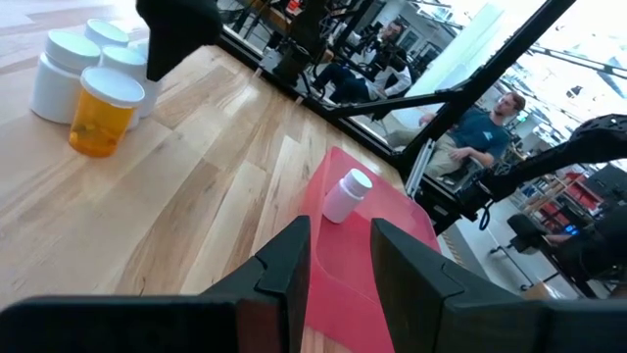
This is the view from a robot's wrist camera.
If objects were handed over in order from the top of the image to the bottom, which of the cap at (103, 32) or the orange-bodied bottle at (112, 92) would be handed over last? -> The orange-bodied bottle.
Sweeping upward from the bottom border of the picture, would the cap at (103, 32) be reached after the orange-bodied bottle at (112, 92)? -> Yes.
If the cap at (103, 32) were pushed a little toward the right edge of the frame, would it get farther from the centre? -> No.
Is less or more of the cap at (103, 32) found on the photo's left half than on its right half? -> More.
